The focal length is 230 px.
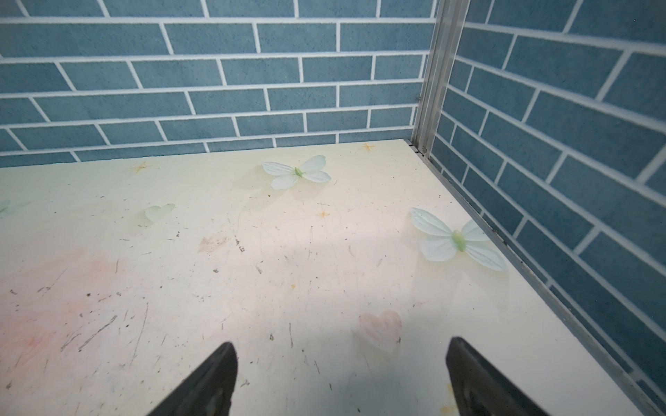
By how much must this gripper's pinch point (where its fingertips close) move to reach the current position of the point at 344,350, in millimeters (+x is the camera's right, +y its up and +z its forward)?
(6, -45, 86)

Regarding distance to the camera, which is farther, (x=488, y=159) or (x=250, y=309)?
(x=488, y=159)

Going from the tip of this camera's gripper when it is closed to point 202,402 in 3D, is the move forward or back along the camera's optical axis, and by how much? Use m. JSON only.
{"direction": "back", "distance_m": 0.024}

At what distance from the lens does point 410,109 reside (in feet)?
1.517

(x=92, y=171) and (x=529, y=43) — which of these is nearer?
(x=529, y=43)

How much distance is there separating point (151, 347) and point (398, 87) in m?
0.479

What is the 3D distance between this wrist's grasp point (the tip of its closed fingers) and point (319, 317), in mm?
110

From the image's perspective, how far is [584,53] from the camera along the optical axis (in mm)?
217

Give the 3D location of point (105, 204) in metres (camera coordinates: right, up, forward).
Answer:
(-0.305, 0.016, 0.305)

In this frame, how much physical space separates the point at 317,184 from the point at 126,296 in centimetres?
23.8

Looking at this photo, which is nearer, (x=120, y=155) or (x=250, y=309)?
(x=250, y=309)

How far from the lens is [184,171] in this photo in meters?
0.365

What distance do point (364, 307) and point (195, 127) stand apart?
413 millimetres

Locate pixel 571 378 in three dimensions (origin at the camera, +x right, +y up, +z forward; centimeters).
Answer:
(16.9, -10.9, 17.0)

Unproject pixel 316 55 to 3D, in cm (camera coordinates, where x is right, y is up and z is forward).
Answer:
(-3.6, 24.6, 38.1)

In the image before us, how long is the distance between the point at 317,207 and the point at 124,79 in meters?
0.355

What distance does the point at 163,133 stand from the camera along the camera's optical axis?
0.412 meters

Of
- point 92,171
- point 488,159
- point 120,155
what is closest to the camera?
point 488,159

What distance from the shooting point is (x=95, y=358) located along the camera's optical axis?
0.175m

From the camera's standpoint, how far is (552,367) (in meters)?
0.174

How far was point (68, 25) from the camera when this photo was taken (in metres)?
0.312

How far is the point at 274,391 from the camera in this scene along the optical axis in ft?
0.526

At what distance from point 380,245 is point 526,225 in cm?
19.3

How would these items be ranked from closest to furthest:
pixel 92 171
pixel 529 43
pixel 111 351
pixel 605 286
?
pixel 111 351, pixel 605 286, pixel 529 43, pixel 92 171

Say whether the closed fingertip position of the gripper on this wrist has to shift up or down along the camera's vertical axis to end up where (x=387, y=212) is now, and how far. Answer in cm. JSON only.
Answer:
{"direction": "up", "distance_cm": 5.6}

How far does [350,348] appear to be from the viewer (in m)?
0.182

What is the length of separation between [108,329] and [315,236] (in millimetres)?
190
